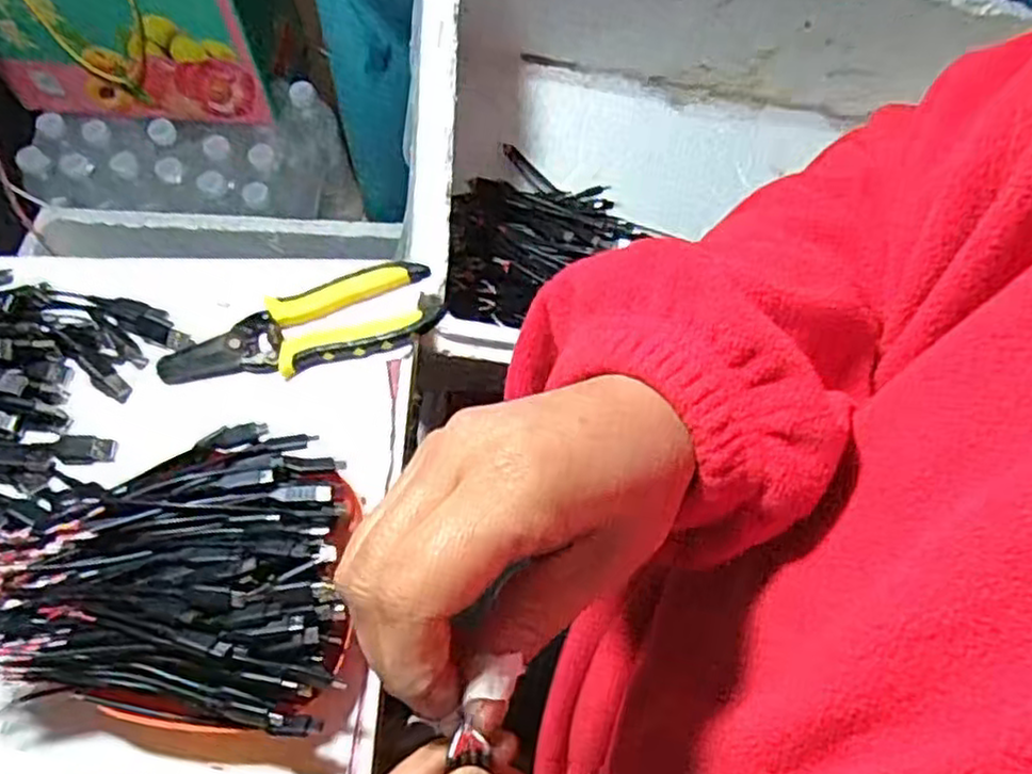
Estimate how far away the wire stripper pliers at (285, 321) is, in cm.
46.6
